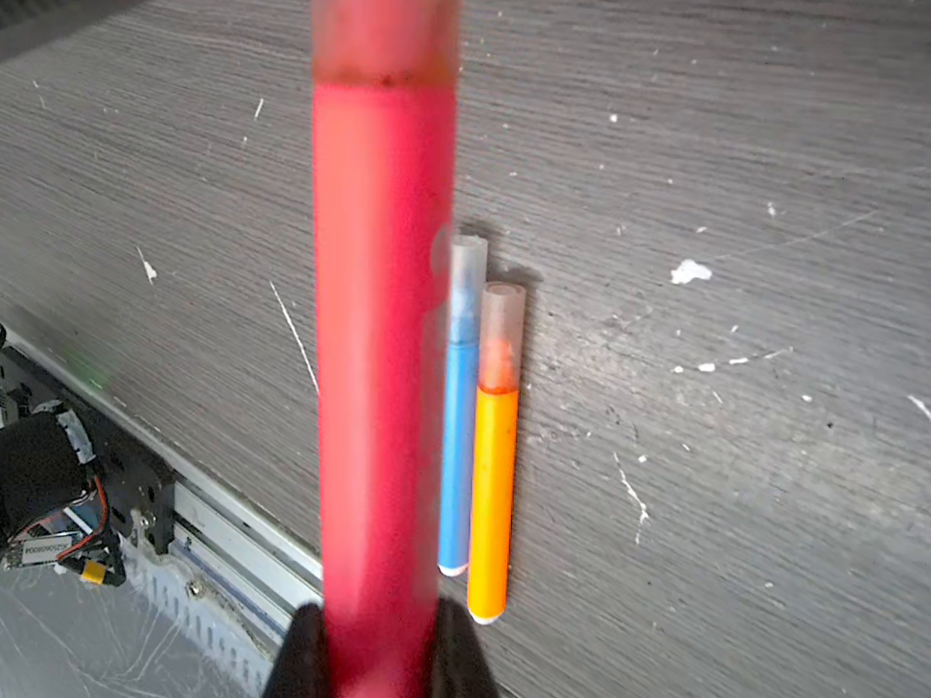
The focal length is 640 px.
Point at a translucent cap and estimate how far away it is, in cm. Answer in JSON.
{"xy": [505, 298], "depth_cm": 22.6}
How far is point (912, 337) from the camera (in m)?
0.167
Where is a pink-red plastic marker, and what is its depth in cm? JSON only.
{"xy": [384, 86], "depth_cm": 5.9}
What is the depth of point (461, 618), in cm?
8.7
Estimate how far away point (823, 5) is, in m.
0.163
